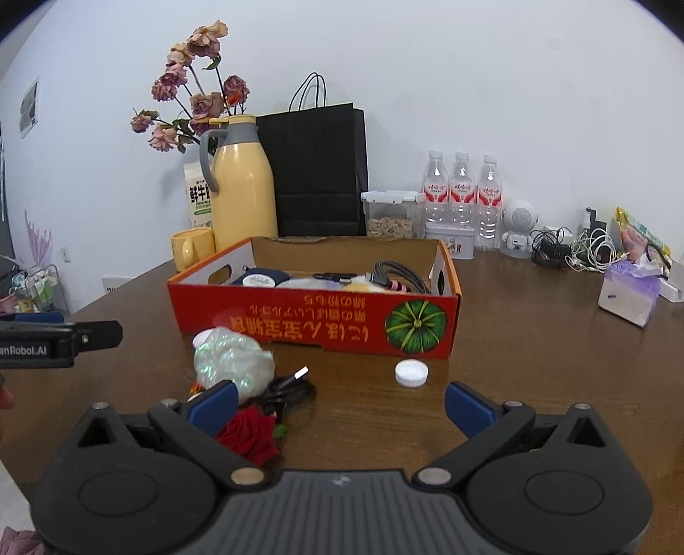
the red flower is the destination; in depth from the camera, the smaller cap at column 411, row 372 goes closer
the on-screen vertical direction for getting the red flower to the red box at column 316, row 325 is up
Moving the smaller cap at column 411, row 372 over to the red flower requires a horizontal shift in the frame to the left.
toward the red box at column 316, row 325, the camera-relative depth direction for the red flower: farther
